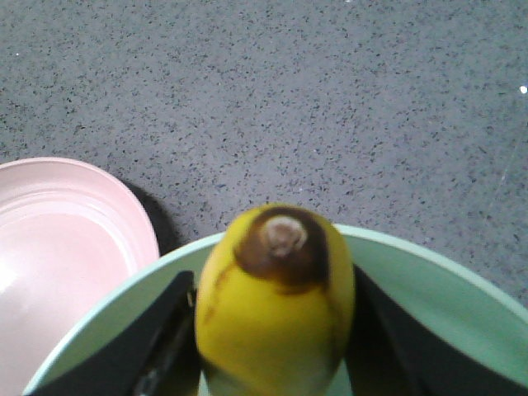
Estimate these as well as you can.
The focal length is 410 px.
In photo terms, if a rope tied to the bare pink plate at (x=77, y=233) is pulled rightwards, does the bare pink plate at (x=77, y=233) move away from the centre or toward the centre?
Toward the centre.
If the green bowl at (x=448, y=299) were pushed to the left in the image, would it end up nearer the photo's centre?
Yes.
